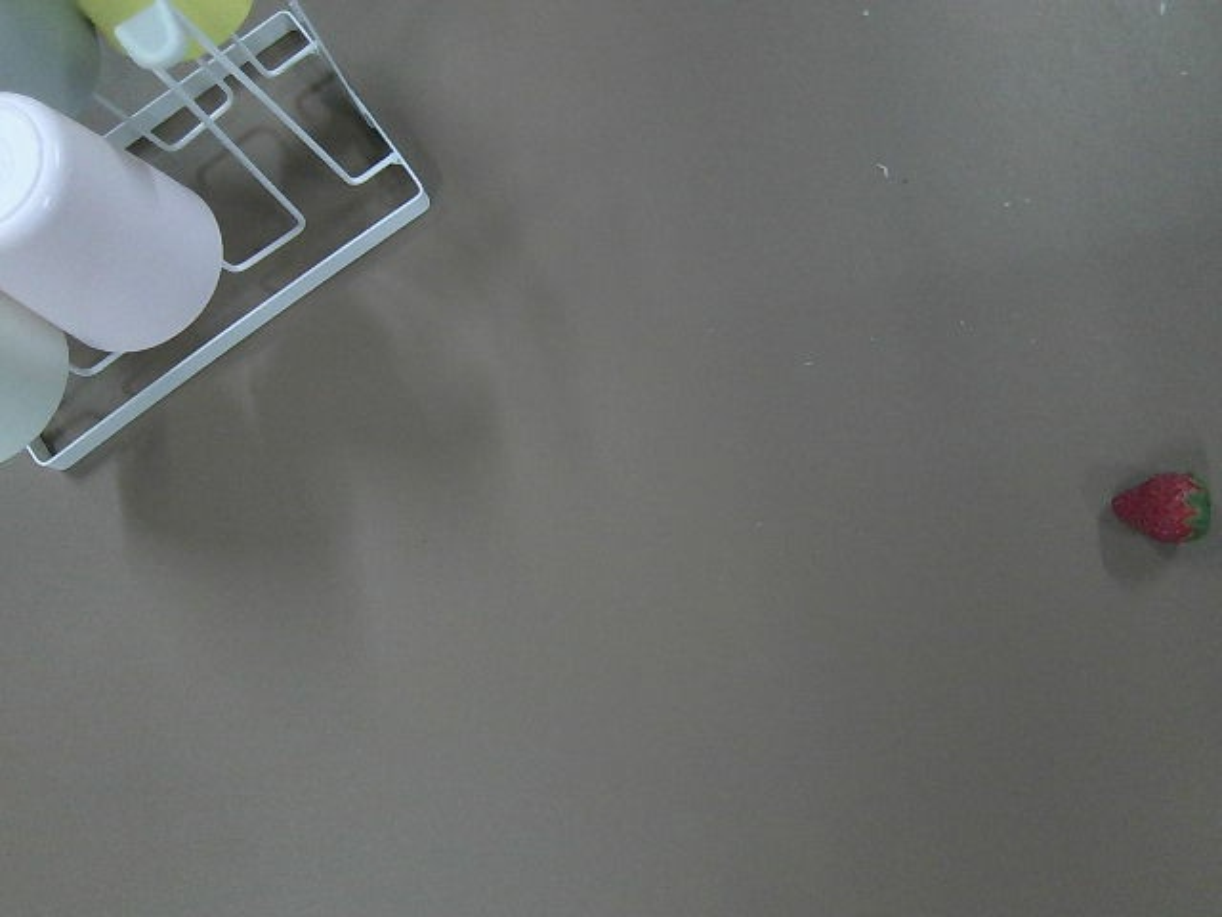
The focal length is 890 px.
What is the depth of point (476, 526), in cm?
41.7
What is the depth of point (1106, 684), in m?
0.385
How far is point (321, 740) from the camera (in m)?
0.404
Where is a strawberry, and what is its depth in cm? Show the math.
Position in the image: (1165, 507)
Edge pixels: (1160, 474), (1160, 541)
Size in pixels = 541 - 474 = 67 px
Real size: about 2.8 cm
Distance from the camera = focal length * real size / size in pixels = 890 * 2.8 / 67 = 37.2 cm
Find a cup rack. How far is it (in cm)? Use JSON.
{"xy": [329, 209], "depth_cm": 45.0}
